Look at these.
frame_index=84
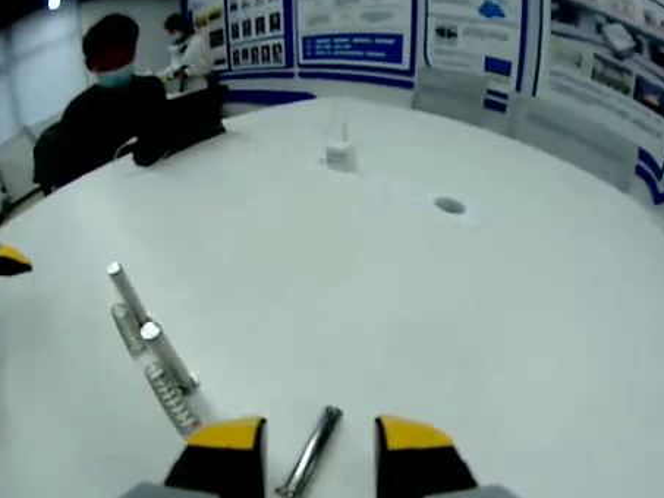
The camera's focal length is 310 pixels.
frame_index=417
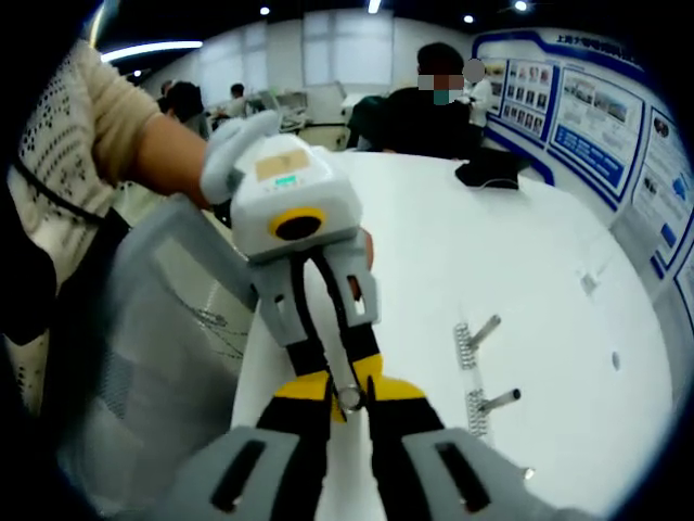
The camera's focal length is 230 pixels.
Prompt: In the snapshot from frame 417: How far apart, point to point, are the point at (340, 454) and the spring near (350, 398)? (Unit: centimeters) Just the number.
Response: 8.1

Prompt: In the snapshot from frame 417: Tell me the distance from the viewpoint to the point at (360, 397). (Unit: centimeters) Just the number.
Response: 13.4

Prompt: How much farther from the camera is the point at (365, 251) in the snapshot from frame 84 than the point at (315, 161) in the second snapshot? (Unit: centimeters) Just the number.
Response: 18.9

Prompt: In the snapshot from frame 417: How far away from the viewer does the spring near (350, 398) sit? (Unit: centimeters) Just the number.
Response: 13.4

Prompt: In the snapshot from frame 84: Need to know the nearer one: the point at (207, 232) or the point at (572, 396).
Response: point at (572, 396)

